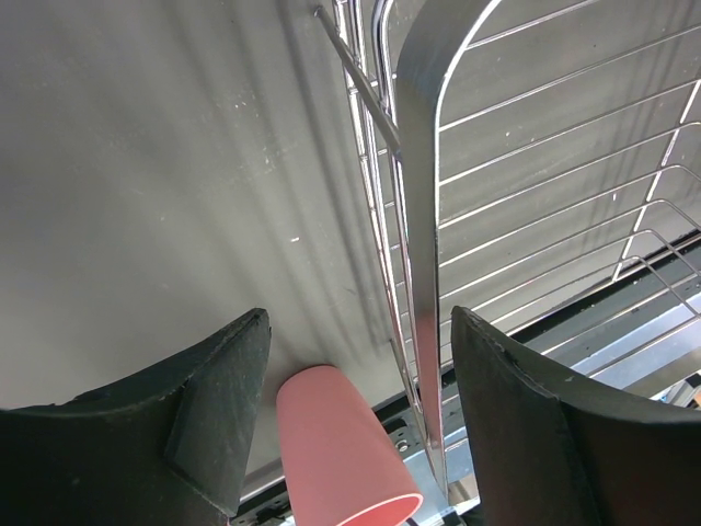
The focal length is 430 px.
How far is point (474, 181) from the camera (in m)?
0.25
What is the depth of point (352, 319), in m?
0.29
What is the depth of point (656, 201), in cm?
34.5
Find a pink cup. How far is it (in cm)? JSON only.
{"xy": [346, 473], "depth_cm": 24.3}
